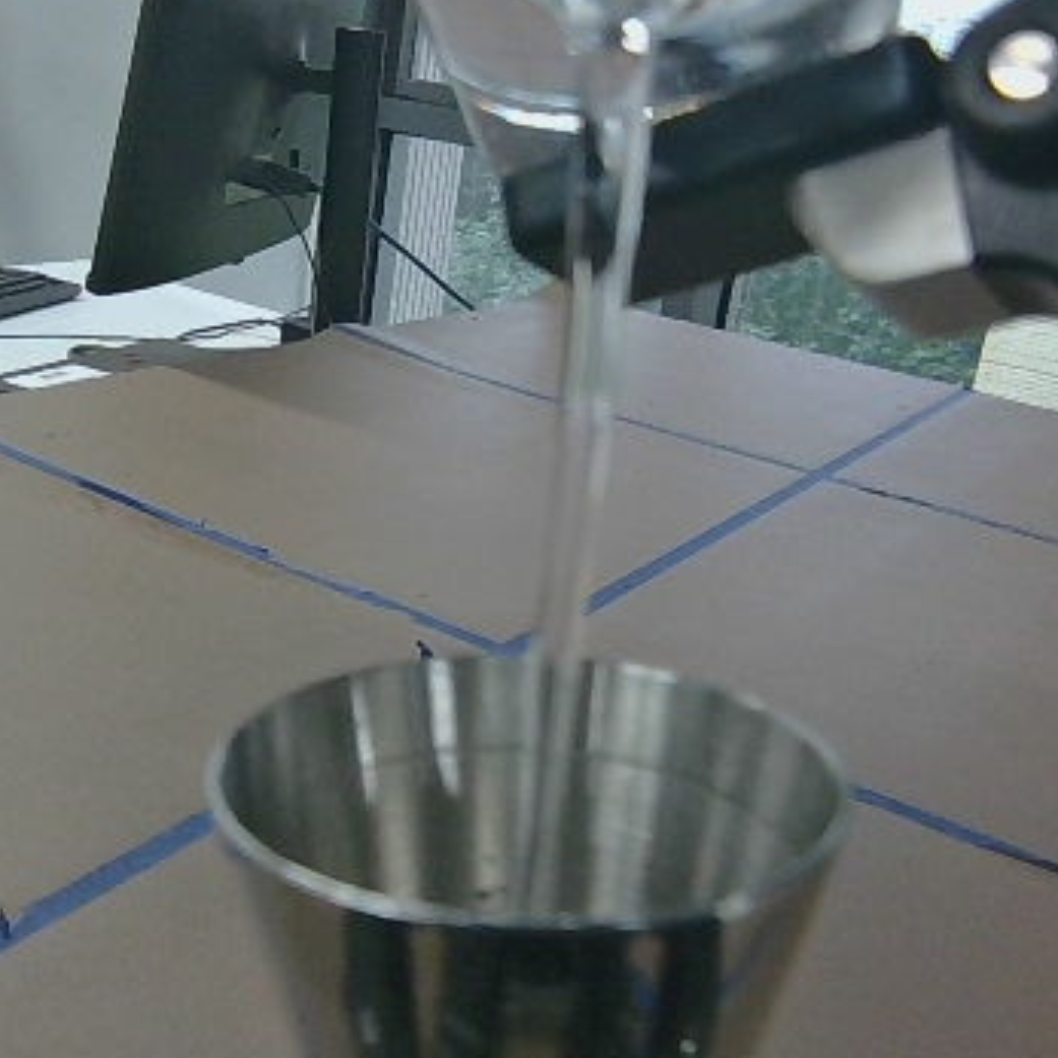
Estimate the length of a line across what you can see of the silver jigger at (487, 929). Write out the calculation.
Real size ≈ 7.6 cm
Edges: (263, 929), (800, 929)
Apparent size = 800 - 263 = 537 px
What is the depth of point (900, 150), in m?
0.114
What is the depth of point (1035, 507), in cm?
90.7
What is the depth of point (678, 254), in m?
0.132
